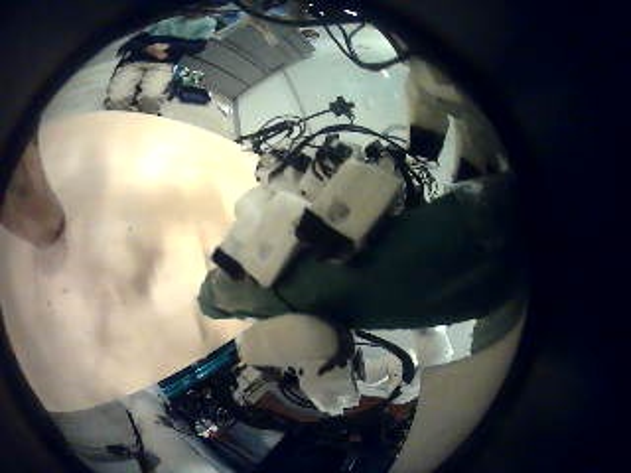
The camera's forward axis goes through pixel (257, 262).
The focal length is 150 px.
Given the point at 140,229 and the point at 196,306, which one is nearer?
the point at 140,229

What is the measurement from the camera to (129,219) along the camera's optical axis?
259mm

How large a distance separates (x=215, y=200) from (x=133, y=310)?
0.40 meters

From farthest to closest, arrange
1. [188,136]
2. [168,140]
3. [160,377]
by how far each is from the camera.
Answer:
[188,136] > [168,140] > [160,377]

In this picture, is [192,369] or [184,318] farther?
[192,369]

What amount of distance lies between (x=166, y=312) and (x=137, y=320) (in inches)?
3.03

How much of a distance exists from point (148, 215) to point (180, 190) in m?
0.12

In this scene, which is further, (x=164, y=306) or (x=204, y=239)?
(x=204, y=239)

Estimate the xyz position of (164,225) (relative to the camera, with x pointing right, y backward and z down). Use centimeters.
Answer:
(-24.4, -32.9, -9.4)

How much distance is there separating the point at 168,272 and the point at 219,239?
19.3 cm

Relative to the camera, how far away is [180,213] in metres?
0.36

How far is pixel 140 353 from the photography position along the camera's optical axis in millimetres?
254

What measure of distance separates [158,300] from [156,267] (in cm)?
8.2

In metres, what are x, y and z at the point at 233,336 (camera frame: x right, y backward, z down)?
(-0.095, -0.485, 0.262)

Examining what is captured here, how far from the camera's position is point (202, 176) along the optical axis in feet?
1.35

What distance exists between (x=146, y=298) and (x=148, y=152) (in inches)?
15.17

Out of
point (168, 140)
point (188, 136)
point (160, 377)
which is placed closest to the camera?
point (160, 377)

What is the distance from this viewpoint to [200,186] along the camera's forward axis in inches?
16.05

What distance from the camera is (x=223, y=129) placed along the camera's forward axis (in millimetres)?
1285

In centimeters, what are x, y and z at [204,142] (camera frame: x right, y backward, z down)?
(-19.8, -40.7, -42.1)

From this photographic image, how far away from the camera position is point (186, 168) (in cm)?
36.8

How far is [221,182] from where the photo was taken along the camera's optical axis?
1.554 ft

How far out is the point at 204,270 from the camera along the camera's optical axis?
41.6cm
